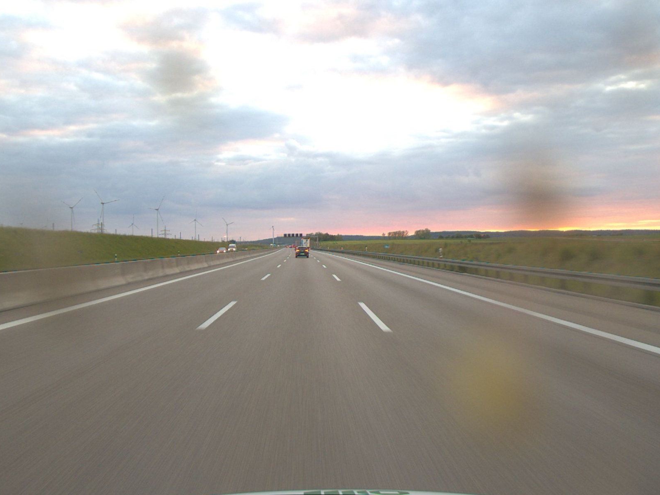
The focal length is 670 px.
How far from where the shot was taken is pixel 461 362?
8.82m

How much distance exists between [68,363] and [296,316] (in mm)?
6454

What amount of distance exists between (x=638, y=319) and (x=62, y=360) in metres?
11.5

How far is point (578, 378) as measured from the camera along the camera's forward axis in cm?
786

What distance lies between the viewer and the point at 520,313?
15.2 m

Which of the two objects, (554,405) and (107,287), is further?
(107,287)

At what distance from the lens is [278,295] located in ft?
67.9

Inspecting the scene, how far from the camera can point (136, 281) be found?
85.5 feet

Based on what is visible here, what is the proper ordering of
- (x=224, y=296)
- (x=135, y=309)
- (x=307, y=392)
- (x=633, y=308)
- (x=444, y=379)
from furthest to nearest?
(x=224, y=296) > (x=633, y=308) > (x=135, y=309) > (x=444, y=379) > (x=307, y=392)

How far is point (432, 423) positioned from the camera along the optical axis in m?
5.85

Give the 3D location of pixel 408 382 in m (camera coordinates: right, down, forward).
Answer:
(0.89, 1.46, 7.62)

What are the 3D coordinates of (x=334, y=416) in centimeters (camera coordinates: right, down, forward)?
(4, 146, 602)

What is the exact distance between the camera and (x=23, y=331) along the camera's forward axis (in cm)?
1144

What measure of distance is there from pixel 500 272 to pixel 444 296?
1301cm

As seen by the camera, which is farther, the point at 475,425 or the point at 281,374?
the point at 281,374

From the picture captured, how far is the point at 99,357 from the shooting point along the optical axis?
903cm

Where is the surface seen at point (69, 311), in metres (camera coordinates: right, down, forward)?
(-5.94, 1.38, 15.07)

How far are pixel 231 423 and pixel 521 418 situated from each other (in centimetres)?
259

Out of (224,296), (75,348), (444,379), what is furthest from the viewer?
(224,296)

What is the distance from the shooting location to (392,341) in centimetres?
1072

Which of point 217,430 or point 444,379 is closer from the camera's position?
point 217,430

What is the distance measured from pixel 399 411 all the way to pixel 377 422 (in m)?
0.48

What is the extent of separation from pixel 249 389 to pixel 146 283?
19.1 m
